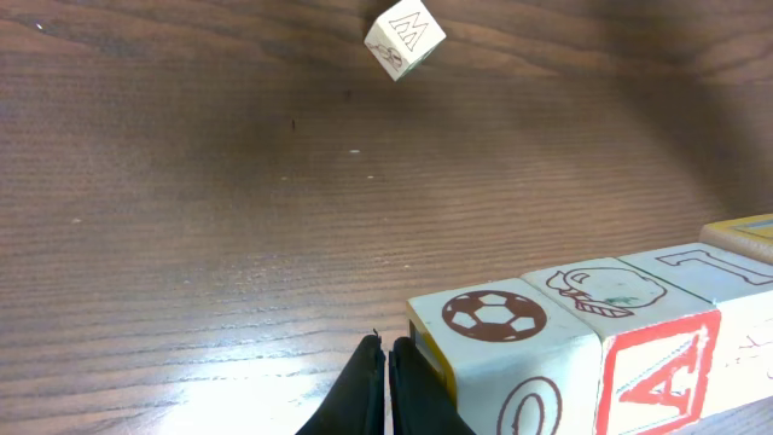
[request] Left or right: where is the X-printed block near (744, 352) relative to the jaws?
[reply] Right.
[request] Compute the depth of the X-printed block near (744, 352) in camera coordinates.
[reply] 88 millimetres.
